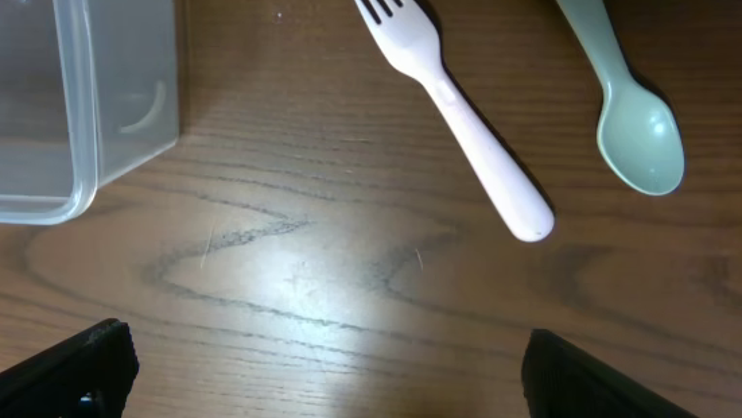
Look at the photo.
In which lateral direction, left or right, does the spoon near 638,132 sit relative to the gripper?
The spoon near 638,132? right.

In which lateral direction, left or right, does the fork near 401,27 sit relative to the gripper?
The fork near 401,27? right.

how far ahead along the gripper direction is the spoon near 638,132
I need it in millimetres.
128 millimetres from the fingertips.

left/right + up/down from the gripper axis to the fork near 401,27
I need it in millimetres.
Move 37 millimetres right and 60 millimetres up.

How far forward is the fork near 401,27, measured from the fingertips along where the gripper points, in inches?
About 5.8 inches along the axis.

